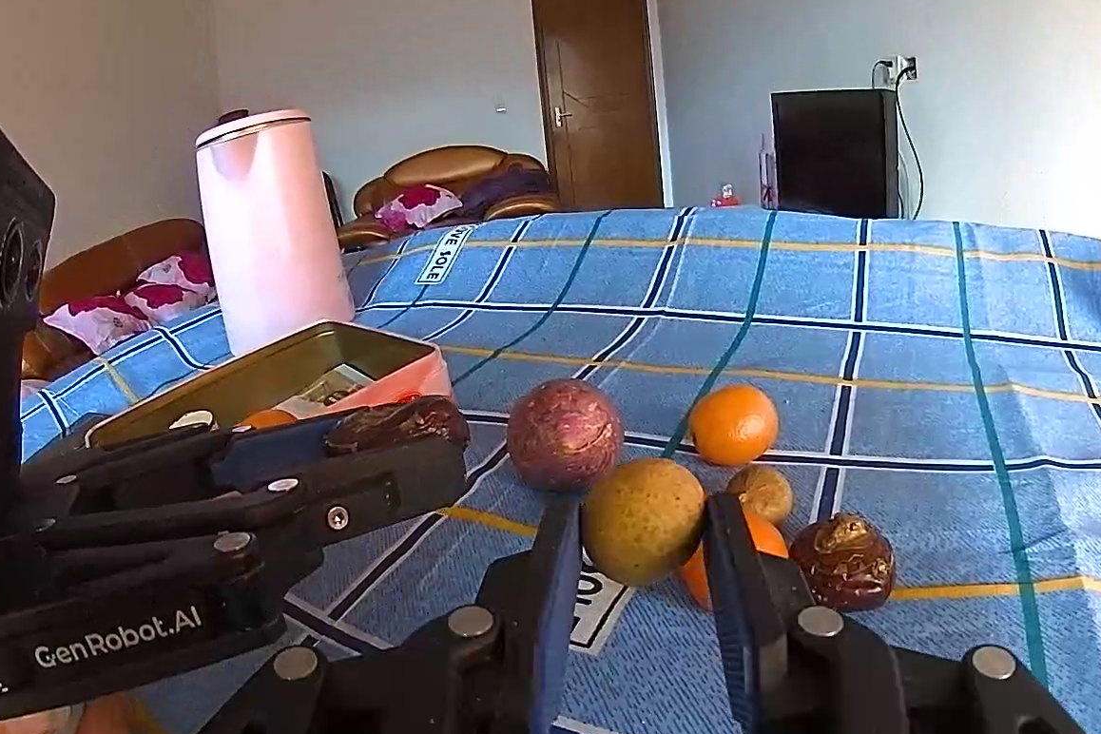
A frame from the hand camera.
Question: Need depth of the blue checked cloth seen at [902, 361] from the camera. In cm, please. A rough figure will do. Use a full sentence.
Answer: The camera is separated from the blue checked cloth seen at [902, 361] by 33 centimetres.

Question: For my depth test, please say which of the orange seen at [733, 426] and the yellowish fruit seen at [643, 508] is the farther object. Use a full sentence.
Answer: Given the orange seen at [733, 426] and the yellowish fruit seen at [643, 508], the farther one from the lens is the orange.

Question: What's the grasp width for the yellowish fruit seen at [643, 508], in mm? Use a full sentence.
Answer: The width of the yellowish fruit seen at [643, 508] is 27 millimetres.

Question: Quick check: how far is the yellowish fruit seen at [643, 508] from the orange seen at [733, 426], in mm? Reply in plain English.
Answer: Straight-line distance, the yellowish fruit seen at [643, 508] to the orange seen at [733, 426]: 145 millimetres.

